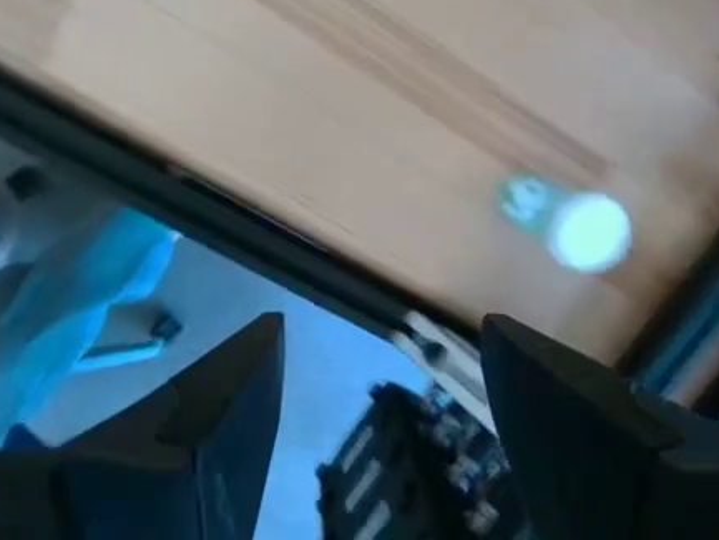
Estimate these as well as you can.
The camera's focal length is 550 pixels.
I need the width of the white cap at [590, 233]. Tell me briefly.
Close to 2.9 cm.

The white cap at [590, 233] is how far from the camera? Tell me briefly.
Roughly 18.6 cm from the viewpoint.

